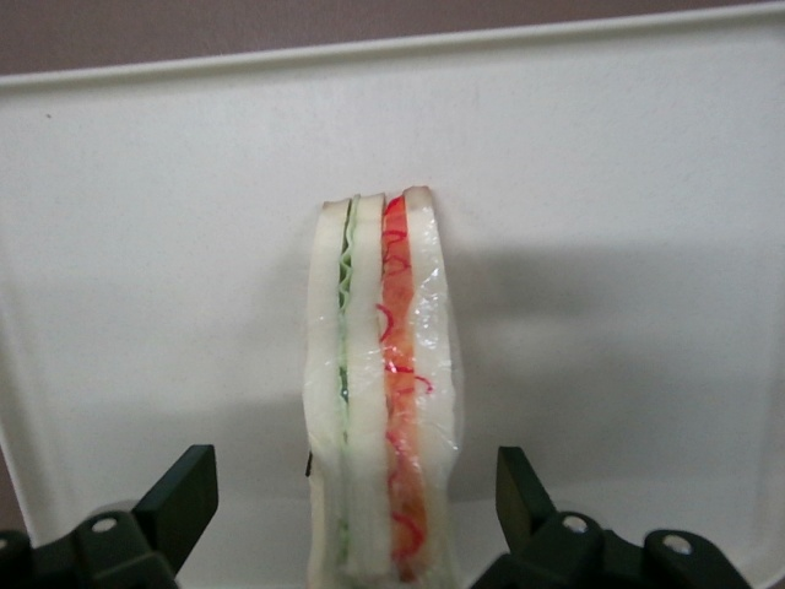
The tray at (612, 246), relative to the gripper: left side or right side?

Right

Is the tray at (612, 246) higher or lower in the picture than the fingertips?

Higher

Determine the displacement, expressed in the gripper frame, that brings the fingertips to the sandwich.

0.008 m right / 0.030 m up / 0.023 m back

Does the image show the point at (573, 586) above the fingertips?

No

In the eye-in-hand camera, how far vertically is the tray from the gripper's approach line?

0.068 m up

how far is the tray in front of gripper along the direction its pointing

0.049 m

